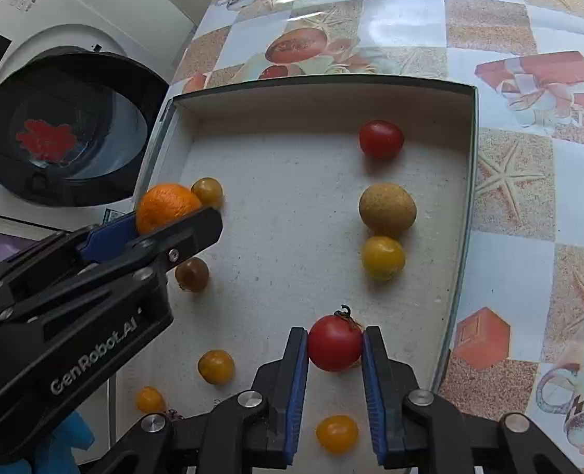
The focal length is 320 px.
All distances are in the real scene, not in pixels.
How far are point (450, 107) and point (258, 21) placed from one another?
209 millimetres

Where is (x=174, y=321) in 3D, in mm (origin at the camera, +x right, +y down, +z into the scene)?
(-86, 60, 216)

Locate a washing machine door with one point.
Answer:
[64, 131]

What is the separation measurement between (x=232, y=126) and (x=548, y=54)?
0.770ft

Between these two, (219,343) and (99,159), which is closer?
(219,343)

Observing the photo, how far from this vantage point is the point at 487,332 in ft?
0.44

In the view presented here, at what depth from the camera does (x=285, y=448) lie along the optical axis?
0.203 ft

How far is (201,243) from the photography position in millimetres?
147

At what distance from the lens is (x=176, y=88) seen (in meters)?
0.28

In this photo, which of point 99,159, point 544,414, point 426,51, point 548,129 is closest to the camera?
point 544,414

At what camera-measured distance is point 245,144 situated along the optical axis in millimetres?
218

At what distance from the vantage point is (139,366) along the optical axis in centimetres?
22.2

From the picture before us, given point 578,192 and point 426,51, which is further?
point 426,51

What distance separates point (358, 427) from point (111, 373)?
0.429 feet

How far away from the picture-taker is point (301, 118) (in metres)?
0.20

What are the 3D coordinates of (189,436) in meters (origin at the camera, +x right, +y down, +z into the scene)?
(-0.028, 0.049, 0.067)

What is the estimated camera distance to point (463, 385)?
133 millimetres

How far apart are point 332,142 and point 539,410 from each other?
196mm

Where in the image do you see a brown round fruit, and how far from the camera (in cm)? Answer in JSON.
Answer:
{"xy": [387, 209], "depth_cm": 14.3}
